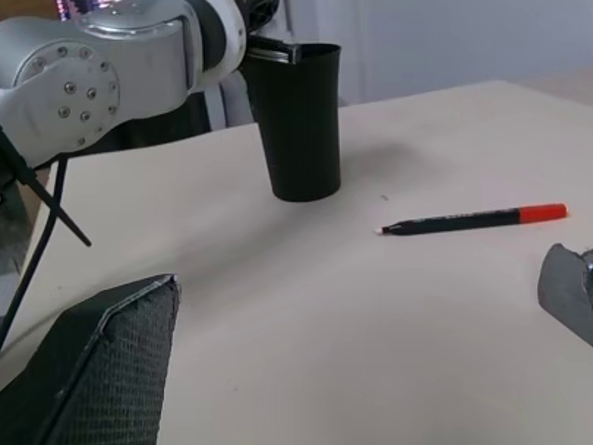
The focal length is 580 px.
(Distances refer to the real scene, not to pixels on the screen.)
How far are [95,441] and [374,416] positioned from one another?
0.659ft

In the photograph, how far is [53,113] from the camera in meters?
0.28

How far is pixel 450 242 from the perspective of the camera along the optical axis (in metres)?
0.39

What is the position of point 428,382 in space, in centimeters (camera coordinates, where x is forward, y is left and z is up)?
(26.5, -6.2, -7.5)

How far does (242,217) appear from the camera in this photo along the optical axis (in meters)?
0.47

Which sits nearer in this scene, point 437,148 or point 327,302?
point 327,302

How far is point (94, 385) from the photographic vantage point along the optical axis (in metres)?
0.07

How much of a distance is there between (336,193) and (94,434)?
0.43 m

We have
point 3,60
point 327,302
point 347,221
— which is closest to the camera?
point 3,60

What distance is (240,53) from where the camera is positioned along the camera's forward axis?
14.32 inches

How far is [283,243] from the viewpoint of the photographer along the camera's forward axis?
416 mm

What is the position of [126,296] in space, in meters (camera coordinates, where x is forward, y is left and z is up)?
(0.082, 0.024, -0.010)

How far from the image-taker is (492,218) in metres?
0.40

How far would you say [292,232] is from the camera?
0.43 metres

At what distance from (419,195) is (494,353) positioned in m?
0.20

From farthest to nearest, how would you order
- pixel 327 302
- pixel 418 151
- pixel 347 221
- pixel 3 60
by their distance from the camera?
pixel 418 151 > pixel 347 221 > pixel 327 302 > pixel 3 60

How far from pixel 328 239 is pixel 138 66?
0.576ft

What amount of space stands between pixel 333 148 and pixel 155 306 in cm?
38.8

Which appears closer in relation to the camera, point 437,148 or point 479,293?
point 479,293

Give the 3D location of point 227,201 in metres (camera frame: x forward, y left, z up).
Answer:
(0.501, 0.058, 0.018)

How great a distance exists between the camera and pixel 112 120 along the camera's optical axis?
30.8 cm

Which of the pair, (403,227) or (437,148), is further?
(437,148)

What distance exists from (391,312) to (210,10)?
8.01 inches
